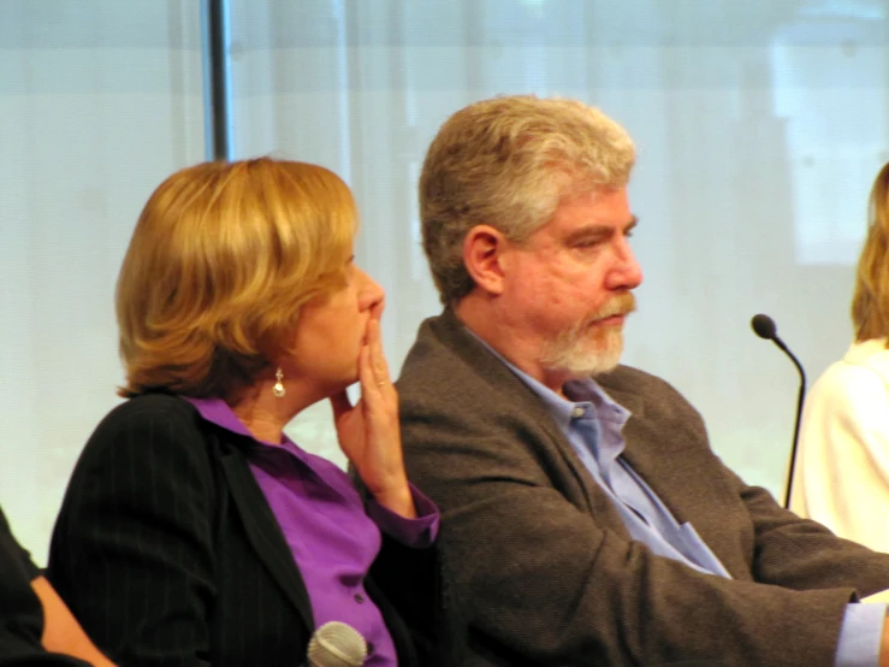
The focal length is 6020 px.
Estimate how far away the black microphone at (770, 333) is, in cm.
599.1
